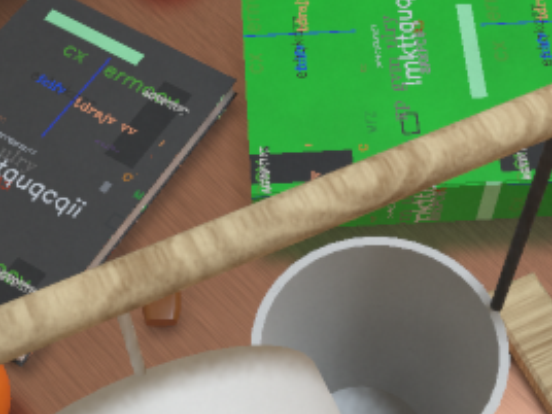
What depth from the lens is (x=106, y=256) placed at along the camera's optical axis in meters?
0.583

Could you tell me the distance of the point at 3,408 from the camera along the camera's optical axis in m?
0.500

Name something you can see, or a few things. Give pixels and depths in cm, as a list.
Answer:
- book (27, 161): 60.1 cm

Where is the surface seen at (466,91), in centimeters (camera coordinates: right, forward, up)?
(10.0, 59.4, 6.0)

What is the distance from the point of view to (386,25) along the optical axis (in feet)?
2.030

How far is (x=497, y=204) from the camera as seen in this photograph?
0.582 meters

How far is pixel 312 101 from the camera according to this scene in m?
0.592

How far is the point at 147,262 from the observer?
9.06 inches

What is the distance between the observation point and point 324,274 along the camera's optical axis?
1.181 feet

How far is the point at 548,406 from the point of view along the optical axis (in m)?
0.529

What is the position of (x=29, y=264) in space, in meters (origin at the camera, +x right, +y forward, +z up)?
(-0.124, 0.567, -0.029)
